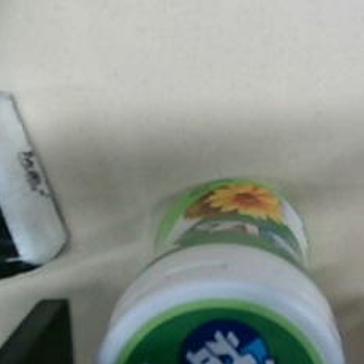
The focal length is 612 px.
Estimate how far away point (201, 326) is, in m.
0.120
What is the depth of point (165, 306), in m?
0.120
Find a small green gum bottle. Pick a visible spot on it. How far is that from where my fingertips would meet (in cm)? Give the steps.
Where the fingertips would meet: pixel (231, 312), depth ≈ 15.5 cm
Small green gum bottle: pixel (219, 356), depth ≈ 12.1 cm
Ahead = object depth - fingertip depth = 12.1 - 15.5 = -3.4 cm
Right of the fingertips ≈ 0.0 cm
Down from the fingertips ≈ -0.2 cm
Straight-line distance = sqrt(ahead^2 + right^2 + down^2) = sqrt((-3.4)^2 + 0.0^2 + (-0.2)^2) = 3.4 cm
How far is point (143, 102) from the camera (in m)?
0.201
